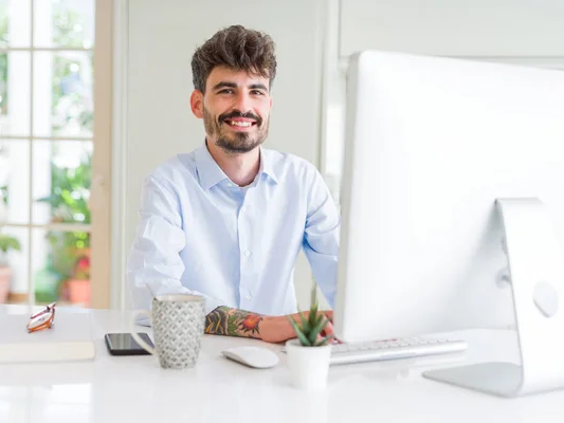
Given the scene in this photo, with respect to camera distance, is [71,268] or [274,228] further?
[71,268]

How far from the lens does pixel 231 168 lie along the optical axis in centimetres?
214

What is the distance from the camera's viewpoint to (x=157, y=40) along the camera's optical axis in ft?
10.1

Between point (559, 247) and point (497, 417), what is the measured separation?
0.99 ft

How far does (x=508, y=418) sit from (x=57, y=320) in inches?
33.4

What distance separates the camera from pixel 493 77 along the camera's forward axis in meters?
1.15

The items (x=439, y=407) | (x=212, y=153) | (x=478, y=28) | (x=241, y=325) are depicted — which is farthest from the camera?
(x=478, y=28)

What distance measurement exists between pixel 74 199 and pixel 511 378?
249 cm

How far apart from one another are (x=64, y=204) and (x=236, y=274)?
155 centimetres

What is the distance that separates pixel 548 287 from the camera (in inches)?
47.7

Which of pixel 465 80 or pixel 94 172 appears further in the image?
pixel 94 172

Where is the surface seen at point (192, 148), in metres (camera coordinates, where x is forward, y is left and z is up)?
(3.07, 0.34, 0.24)

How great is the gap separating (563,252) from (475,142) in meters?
0.25

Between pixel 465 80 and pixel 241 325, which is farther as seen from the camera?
pixel 241 325

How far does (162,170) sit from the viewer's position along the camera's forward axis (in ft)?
6.72

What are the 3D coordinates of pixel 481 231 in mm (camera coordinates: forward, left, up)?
(1174, -288, -28)

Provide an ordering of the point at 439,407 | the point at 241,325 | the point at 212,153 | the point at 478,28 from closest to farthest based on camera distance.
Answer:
the point at 439,407
the point at 241,325
the point at 212,153
the point at 478,28

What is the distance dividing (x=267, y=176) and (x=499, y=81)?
1.06m

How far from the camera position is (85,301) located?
3466mm

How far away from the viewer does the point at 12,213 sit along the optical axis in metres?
3.42

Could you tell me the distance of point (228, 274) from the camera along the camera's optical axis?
2.08 metres

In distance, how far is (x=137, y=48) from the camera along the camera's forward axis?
3.09 meters

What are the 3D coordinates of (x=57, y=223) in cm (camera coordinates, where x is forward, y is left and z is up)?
(338, 94, -5)
